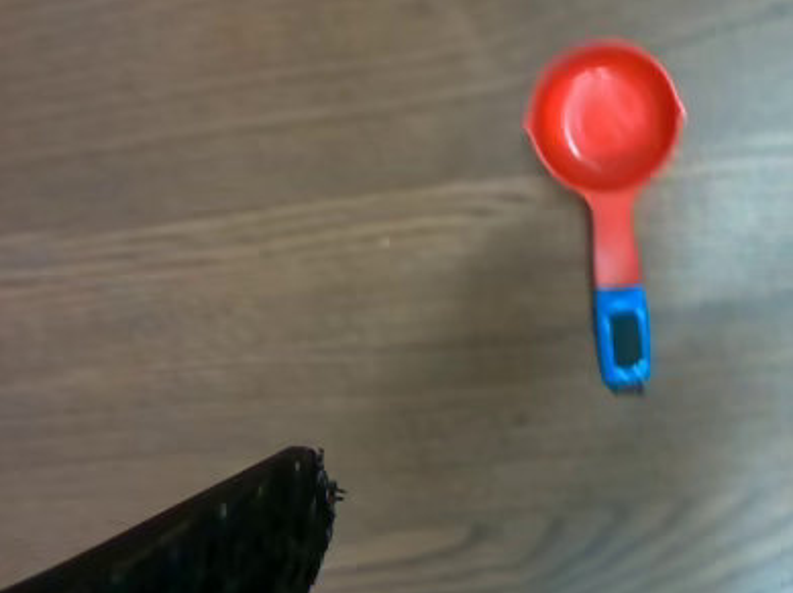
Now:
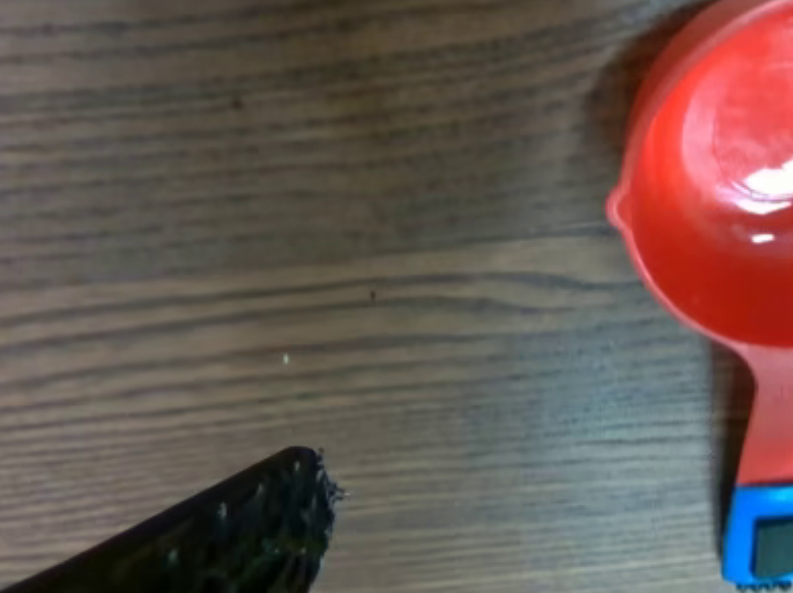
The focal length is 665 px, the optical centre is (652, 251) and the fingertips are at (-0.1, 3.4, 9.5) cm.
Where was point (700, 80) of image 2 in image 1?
[566, 95]
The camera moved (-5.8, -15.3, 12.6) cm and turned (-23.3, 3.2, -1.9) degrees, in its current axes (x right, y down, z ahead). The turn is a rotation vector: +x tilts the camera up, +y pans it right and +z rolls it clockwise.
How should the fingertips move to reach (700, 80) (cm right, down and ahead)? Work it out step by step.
Same point in image 1: (566, 95)
Lens distortion: small
Without the rotation = (566, 95) rotated by (23.3, -3.2, 1.9) degrees = (516, -249)
Disparity in y = -249 - 80 = -329 px
Pixels from centre = -249 - 251 = -500 px
Depth = (focal length * move down - pixels from centre * move ahead) / disparity = (665 * (-15.3) - (-500) * 12.6) / (-329) = (-10174.5 - (-6300)) / (-329) = -3874.5 / (-329) = 11.8 cm
Right of the camera = (x - centre x) * depth / focal length = (700 - 652) * 11.8 / 665 = 0.9 cm
Down from the camera = (y - centre y) * depth / focal length = (80 - 251) * 11.8 / 665 = -3.0 cm
From the fingertips = (right, down, depth) - fingertips = (0.9, -3.0, 11.8) - (-0.1, 3.4, 9.5) = (1.0, -6.4, 2.3) cm
Between the fingers? no
